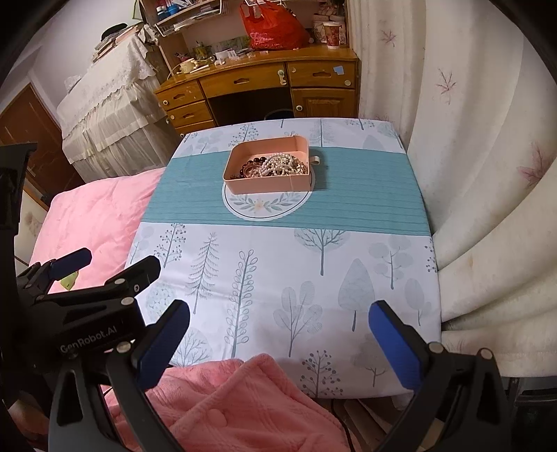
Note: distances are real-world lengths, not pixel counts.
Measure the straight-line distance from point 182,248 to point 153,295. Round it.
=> 0.12 metres
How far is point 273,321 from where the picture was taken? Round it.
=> 0.31 metres
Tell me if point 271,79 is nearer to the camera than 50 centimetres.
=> no
